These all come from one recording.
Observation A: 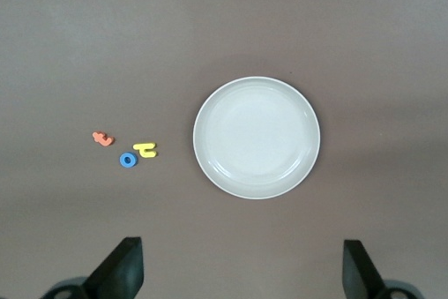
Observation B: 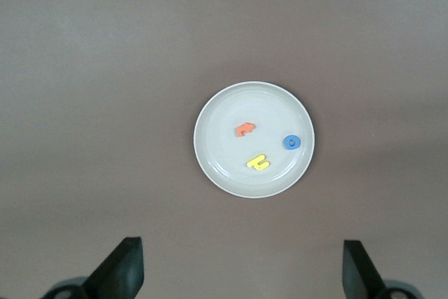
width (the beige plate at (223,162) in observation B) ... 19.9 cm
